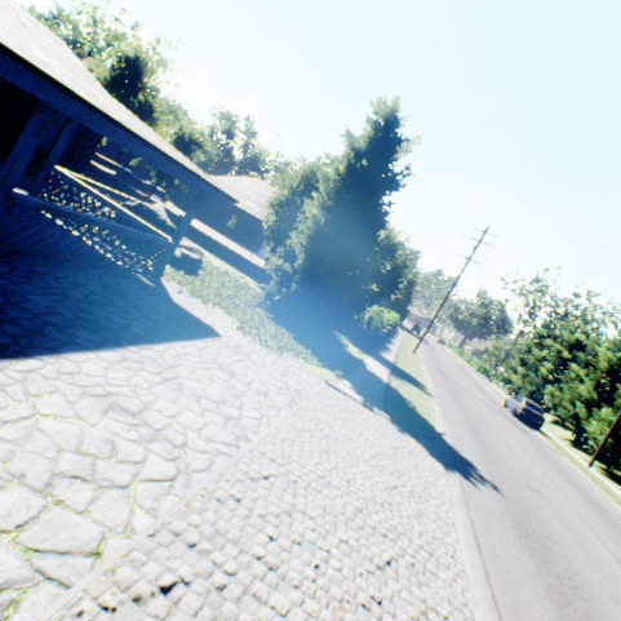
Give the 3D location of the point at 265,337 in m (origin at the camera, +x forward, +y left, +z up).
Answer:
(11.73, 1.25, -0.71)

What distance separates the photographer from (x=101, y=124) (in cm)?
663

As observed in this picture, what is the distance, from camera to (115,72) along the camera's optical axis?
25.2 m

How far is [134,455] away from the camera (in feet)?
14.3

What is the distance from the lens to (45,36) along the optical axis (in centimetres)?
1745

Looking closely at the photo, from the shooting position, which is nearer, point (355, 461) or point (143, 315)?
point (355, 461)

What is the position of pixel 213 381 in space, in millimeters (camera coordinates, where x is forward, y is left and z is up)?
(7099, 1613, -1157)

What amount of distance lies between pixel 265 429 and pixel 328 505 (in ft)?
5.17

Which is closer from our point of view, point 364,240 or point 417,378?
point 364,240

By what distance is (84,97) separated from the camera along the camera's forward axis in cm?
606

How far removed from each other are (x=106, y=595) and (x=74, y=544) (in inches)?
17.8

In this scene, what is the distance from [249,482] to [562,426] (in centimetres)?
4124

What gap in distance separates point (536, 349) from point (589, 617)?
1938 inches

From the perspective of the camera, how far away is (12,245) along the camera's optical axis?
25.4 ft

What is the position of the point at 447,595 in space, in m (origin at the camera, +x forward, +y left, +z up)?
(5.00, -1.58, -3.24)

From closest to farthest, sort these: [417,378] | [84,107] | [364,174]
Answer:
[84,107] → [364,174] → [417,378]

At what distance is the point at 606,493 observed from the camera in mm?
19398

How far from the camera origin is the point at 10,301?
19.1ft

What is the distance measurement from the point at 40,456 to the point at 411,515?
495cm

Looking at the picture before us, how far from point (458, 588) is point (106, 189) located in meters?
15.1

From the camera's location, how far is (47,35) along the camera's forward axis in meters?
17.9

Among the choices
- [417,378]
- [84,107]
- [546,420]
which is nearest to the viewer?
[84,107]

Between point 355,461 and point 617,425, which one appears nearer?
point 355,461
